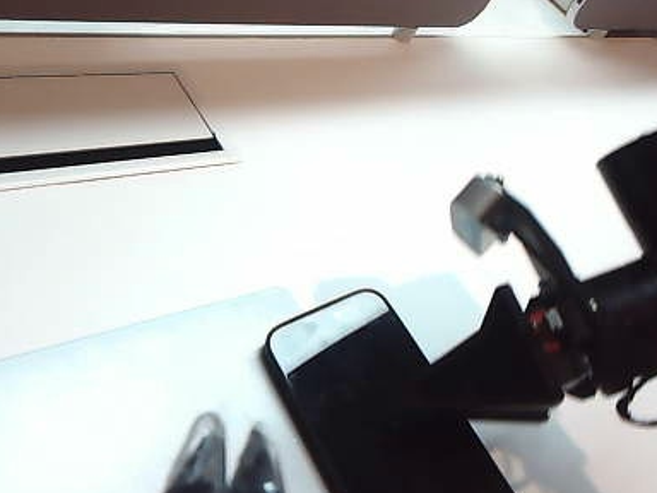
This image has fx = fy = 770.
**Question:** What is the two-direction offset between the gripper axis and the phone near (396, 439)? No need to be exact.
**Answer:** right: 56mm and down: 271mm

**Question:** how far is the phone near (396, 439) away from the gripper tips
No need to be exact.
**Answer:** 364mm

